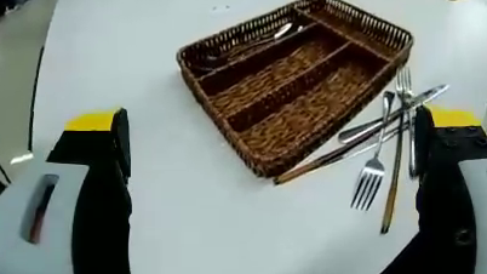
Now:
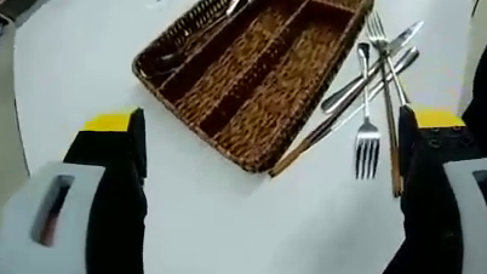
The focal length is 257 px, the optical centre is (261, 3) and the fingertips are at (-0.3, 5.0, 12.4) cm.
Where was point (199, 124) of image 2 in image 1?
[226, 118]
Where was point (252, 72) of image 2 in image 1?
[286, 89]
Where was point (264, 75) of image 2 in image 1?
[295, 97]
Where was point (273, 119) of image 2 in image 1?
[292, 135]
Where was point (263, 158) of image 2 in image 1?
[275, 161]
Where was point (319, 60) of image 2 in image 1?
[348, 95]
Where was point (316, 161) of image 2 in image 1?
[321, 182]
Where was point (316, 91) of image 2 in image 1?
[338, 120]
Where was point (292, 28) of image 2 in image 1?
[331, 62]
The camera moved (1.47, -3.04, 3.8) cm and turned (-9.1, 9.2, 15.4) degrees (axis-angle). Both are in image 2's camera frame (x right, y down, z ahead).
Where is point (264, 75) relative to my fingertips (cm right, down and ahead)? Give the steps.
In image 1: (295, 97)
Lens distortion: too large to triangulate
Depth by eye ~ 34.5 cm
Right of the camera ~ 0.5 cm
Down from the camera ~ 10.0 cm
Offset = (right, down, depth) - fingertips = (0.5, 10.0, 34.5) - (-0.3, 5.0, 12.4) = (0.8, 5.0, 22.1) cm
Would closing now pinch that exact spot? no
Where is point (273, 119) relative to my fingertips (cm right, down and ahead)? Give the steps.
In image 1: (292, 135)
Lens distortion: too large to triangulate
Depth by eye ~ 29.6 cm
Right of the camera ~ 1.5 cm
Down from the camera ~ 14.5 cm
Offset = (right, down, depth) - fingertips = (1.5, 14.5, 29.6) - (-0.3, 5.0, 12.4) = (1.8, 9.5, 17.2) cm
Would closing now pinch that exact spot? no
